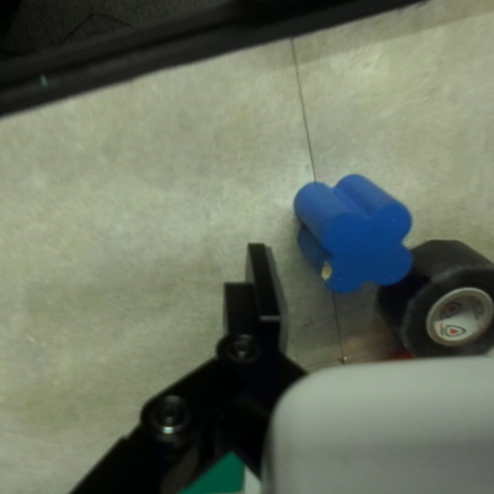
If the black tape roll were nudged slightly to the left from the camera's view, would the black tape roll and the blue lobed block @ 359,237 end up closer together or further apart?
closer together
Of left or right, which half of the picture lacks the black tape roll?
left
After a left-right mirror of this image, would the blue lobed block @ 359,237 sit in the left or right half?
left
